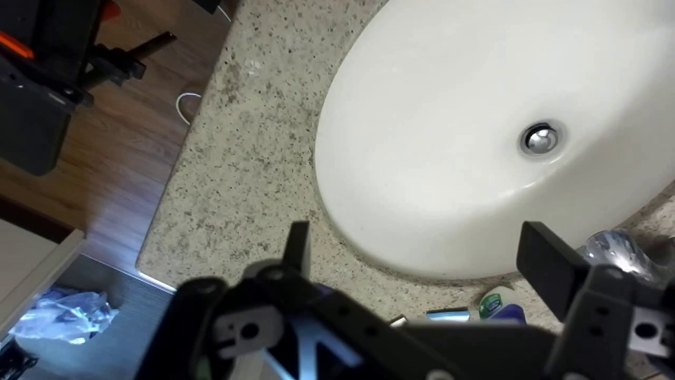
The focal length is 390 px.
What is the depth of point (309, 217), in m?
0.44
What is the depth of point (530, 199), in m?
0.49
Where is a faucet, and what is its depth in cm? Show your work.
Position in the image: (614, 250)
Edges: (586, 240), (655, 264)
Size in the image = √((655 − 586)² + (264 − 240)²) = 73 px
Real size ≈ 6.4 cm
Depth = focal length × real size ÷ size in the image = 390 × 6.4 ÷ 73 = 34.2 cm
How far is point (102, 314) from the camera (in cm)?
200.3
